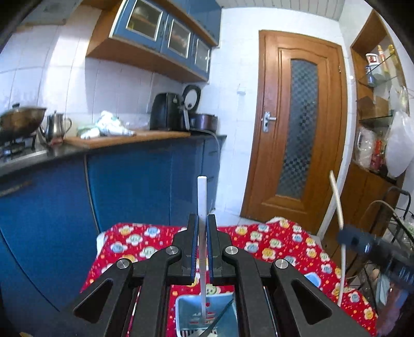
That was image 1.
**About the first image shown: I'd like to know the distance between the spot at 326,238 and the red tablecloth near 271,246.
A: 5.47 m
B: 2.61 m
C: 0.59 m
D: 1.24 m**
D

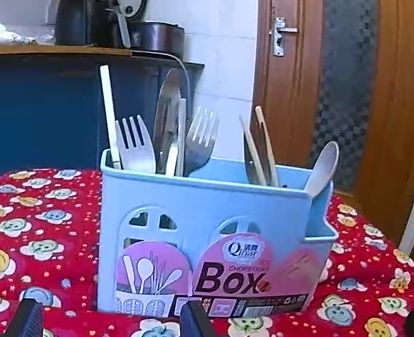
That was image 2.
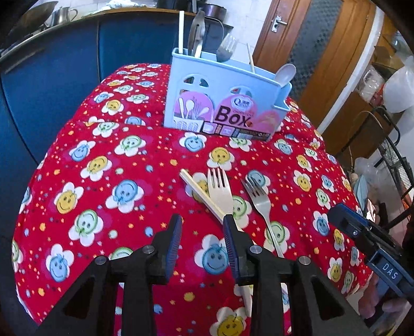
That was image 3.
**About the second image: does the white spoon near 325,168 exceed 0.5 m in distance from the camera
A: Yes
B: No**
B

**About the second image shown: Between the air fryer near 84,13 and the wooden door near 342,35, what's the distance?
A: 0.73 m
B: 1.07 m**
B

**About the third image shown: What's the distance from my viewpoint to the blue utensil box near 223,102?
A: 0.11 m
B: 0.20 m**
B

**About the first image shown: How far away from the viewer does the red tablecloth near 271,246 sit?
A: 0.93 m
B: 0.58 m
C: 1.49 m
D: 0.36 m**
D

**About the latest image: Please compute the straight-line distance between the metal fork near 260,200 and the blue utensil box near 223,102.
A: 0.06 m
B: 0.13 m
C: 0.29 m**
B

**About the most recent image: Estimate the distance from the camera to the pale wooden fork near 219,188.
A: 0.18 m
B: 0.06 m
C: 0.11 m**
A

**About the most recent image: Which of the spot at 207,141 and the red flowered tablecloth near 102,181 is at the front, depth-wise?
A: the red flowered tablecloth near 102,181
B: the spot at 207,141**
A

